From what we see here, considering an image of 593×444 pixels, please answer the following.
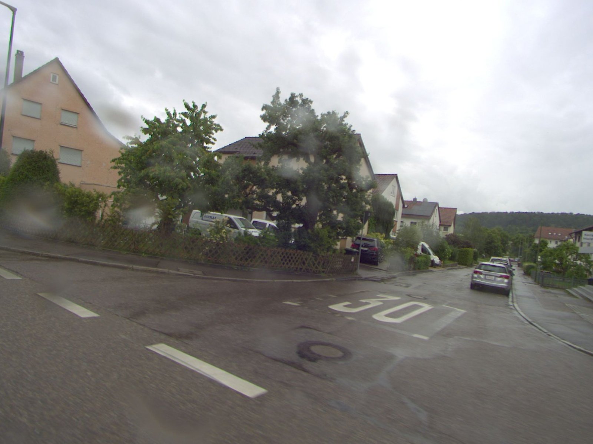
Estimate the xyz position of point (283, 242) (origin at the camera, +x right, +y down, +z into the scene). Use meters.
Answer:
(-0.51, 0.80, 14.51)

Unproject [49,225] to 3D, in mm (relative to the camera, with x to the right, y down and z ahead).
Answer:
(-8616, 136, 12366)

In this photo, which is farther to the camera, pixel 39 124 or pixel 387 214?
pixel 387 214

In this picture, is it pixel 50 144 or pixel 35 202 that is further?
pixel 50 144

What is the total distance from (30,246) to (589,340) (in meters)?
15.3

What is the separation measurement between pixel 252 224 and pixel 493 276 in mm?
15023

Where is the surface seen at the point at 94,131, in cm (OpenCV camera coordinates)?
(-1530, -659, 2727)

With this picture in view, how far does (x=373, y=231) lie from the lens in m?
34.0

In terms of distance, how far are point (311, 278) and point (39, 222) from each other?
9.86 meters

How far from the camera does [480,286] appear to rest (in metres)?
19.5

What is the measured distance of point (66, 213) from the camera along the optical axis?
12460mm

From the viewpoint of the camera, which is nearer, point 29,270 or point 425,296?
point 29,270

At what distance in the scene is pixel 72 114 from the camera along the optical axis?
2621 cm

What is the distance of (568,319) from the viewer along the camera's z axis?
12241mm

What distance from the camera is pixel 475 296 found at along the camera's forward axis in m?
15.9

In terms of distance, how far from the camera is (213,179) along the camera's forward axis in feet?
50.7

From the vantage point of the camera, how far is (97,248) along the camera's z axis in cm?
1246

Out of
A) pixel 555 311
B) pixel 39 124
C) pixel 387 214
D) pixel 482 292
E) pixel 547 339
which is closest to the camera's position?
pixel 547 339

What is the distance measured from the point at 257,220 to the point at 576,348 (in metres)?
19.9

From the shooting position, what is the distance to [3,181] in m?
14.3

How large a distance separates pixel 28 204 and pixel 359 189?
512 inches

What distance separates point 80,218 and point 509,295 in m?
19.5

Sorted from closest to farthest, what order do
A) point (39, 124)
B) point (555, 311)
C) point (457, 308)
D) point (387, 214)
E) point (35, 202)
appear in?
point (457, 308) → point (35, 202) → point (555, 311) → point (39, 124) → point (387, 214)
